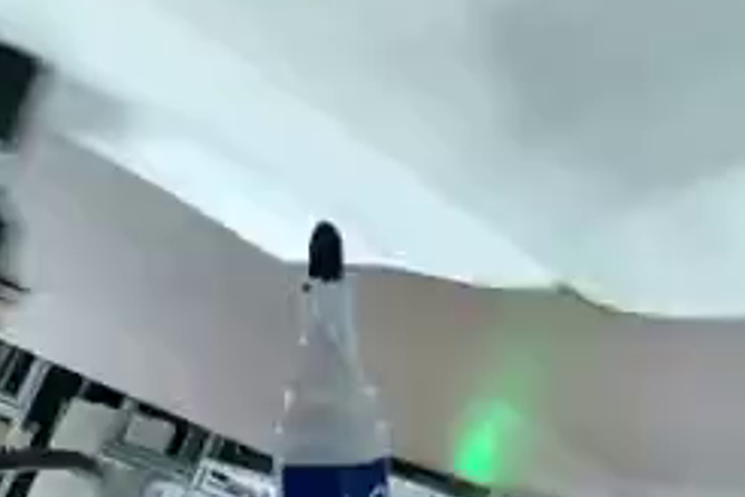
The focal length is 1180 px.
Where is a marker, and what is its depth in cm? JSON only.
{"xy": [334, 453], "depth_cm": 14.1}
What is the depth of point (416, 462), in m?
0.931
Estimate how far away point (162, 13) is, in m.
0.226
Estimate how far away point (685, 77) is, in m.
0.176
